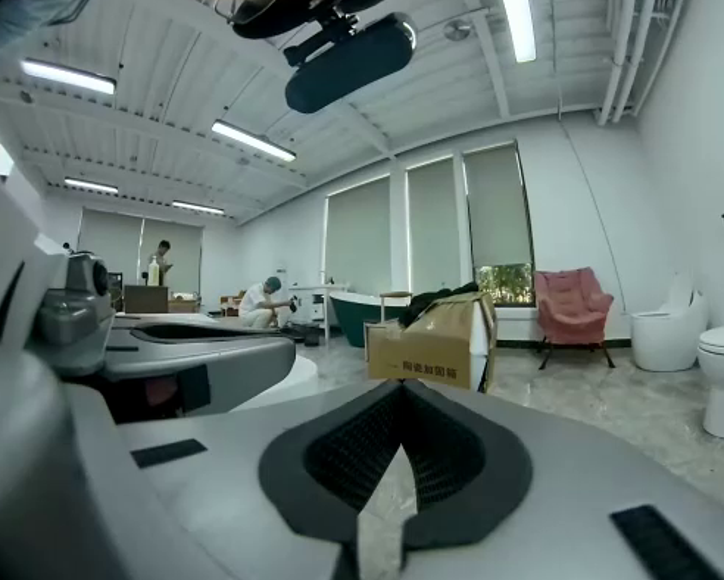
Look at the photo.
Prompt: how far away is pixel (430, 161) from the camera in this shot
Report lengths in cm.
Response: Roughly 282cm.

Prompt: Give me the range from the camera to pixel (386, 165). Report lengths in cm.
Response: Roughly 324cm from the viewpoint.

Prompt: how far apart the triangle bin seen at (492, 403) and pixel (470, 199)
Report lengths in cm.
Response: I can't find the triangle bin in this picture.

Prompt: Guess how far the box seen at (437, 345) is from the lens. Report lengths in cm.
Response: It's about 125cm away.

